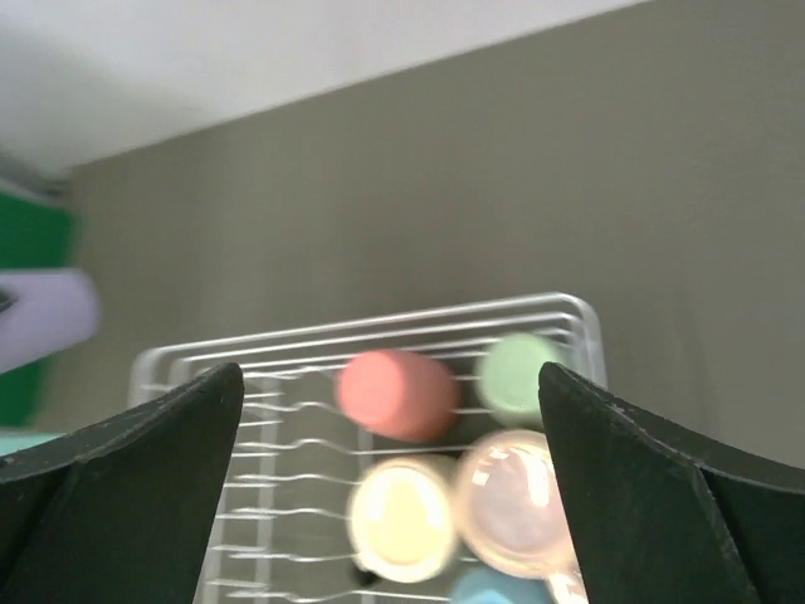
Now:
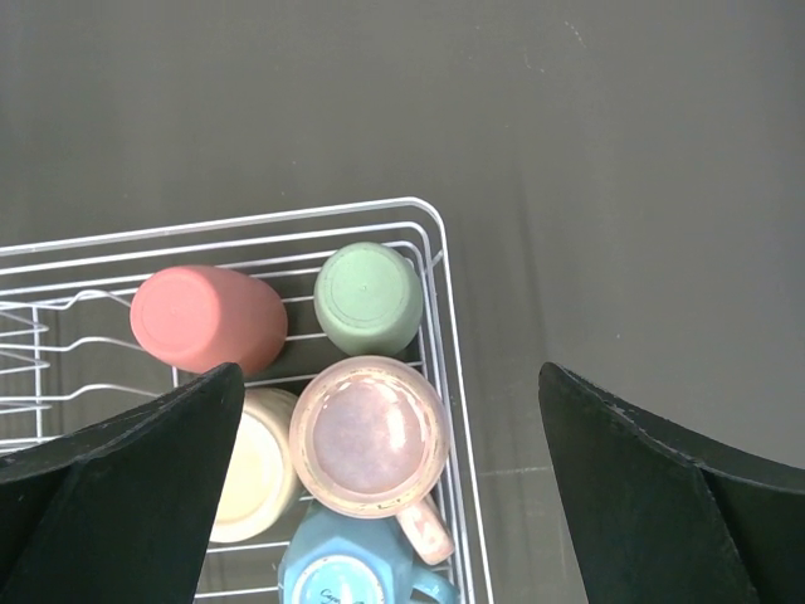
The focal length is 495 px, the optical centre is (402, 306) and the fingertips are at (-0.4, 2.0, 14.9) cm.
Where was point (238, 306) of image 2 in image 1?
[418, 382]
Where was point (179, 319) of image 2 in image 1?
[372, 391]
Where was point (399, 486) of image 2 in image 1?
[545, 550]
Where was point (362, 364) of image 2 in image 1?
[517, 437]
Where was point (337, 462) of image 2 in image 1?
[492, 522]
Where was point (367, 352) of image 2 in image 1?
[522, 427]
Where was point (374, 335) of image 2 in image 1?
[527, 412]
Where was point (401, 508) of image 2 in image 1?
[549, 572]
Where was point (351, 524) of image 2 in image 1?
[505, 581]
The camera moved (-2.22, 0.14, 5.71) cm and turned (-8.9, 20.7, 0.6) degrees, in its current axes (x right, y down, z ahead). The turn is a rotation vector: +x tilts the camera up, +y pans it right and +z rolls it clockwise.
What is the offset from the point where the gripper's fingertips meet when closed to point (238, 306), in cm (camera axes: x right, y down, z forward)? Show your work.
Same point in image 1: (418, 382)
Lens distortion: small
Without the rotation = (418, 382) rotated by (8.9, -20.7, -0.6) degrees = (234, 307)
Shift in x = 234 − 238 = -4 px, too small to triangulate
Depth by eye ≈ 29.5 cm
Right of the camera = (x − centre x) × depth / focal length = (238 − 402) × 29.5 / 495 = -9.8 cm
Down from the camera = (y − centre y) × depth / focal length = (306 − 306) × 29.5 / 495 = 0.0 cm
From the fingertips = (right, down, depth) − fingertips = (-9.8, 0.0, 29.5) − (-0.4, 2.0, 14.9) = (-9.4, -2.0, 14.6) cm
Would the fingertips close on that exact spot? no
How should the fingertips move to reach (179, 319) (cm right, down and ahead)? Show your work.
Same point in image 1: (372, 391)
Lens distortion: small
Without the rotation = (372, 391) rotated by (8.9, -20.7, -0.6) degrees = (182, 318)
Shift in x = 182 − 179 = 3 px, too small to triangulate
Depth by eye ≈ 27.3 cm
Right of the camera = (x − centre x) × depth / focal length = (179 − 402) × 27.3 / 495 = -12.3 cm
Down from the camera = (y − centre y) × depth / focal length = (319 − 306) × 27.3 / 495 = 0.7 cm
From the fingertips = (right, down, depth) − fingertips = (-12.3, 0.7, 27.3) − (-0.4, 2.0, 14.9) = (-11.9, -1.3, 12.4) cm
Would the fingertips close on that exact spot? no
